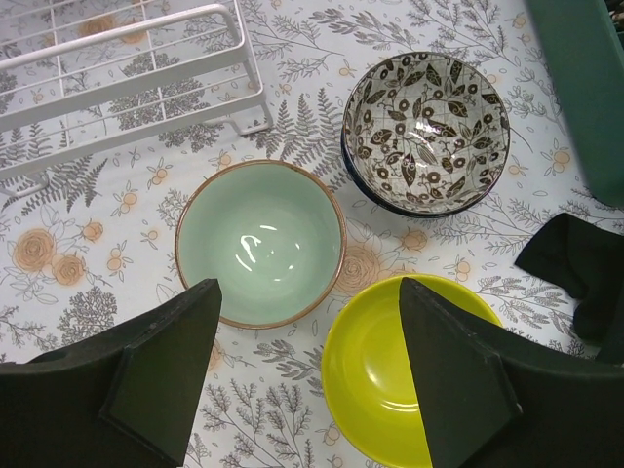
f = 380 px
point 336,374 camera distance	10.5 inches
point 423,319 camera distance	4.7 inches
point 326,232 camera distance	10.8 inches
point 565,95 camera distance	12.6 inches
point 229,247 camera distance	11.7 inches
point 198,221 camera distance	11.0 inches
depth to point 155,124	11.9 inches
